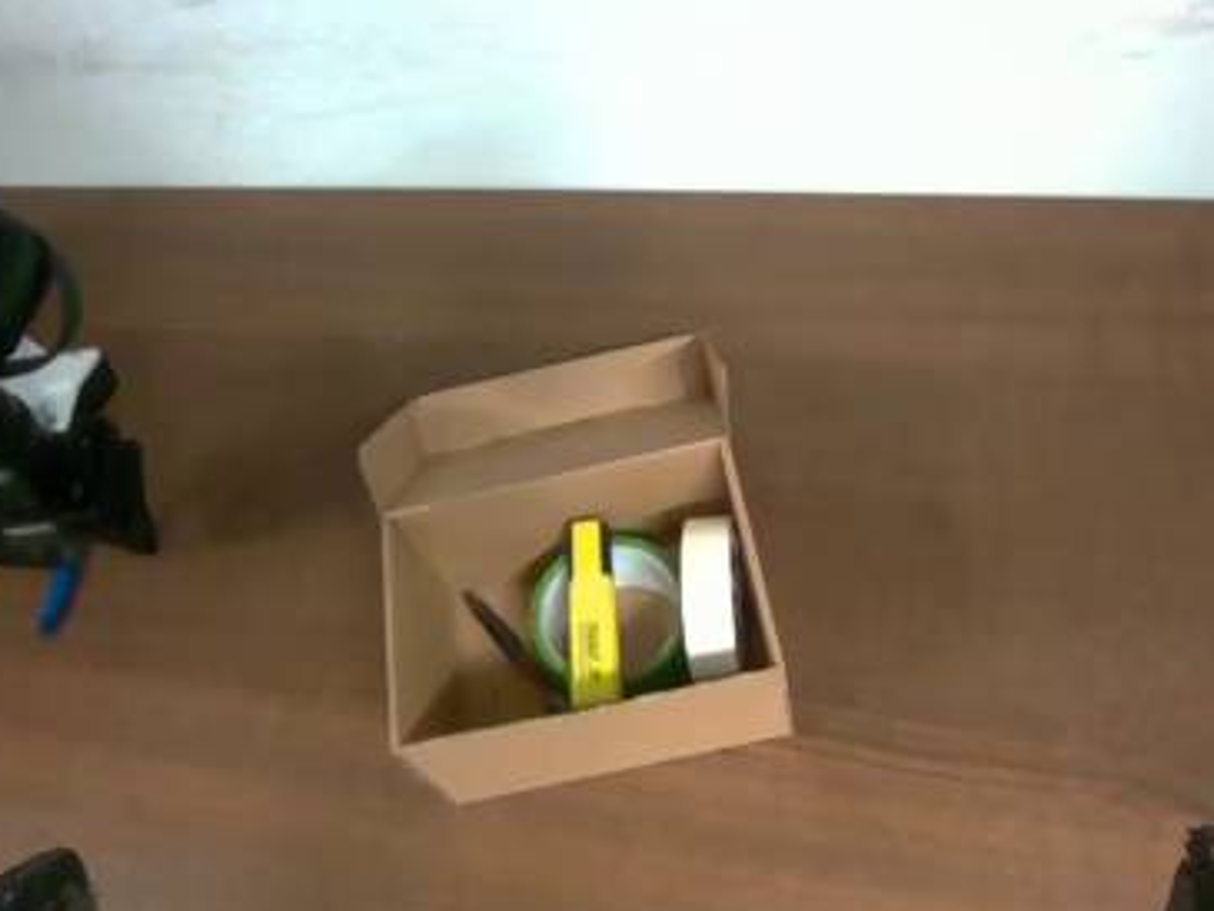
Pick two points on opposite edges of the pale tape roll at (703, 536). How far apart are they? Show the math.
Physical size ≈ 8.1 cm
Edge pixels: (704, 520), (712, 676)
Size in the image = √((712 − 704)² + (676 − 520)²) = 156 px
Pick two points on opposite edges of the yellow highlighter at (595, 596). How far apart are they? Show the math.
Physical size ≈ 10.1 cm
Edge pixels: (595, 520), (595, 703)
Size in the image = 703 − 520 = 183 px
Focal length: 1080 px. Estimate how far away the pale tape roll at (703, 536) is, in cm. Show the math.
Distance = focal length × physical size / size in the image = 1080 × 8.1 / 156 = 56.1 cm
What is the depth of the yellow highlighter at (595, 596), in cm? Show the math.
Distance = focal length × physical size / size in the image = 1080 × 10.1 / 183 = 59.6 cm
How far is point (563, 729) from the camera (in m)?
0.536
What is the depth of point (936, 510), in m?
0.645
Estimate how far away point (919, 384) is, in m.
0.693
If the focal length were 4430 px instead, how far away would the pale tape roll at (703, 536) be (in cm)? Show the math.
Distance = focal length × physical size / size in the image = 4430 × 8.1 / 156 = 230.0 cm
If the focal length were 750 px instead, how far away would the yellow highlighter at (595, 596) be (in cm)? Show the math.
Distance = focal length × physical size / size in the image = 750 × 10.1 / 183 = 41.4 cm
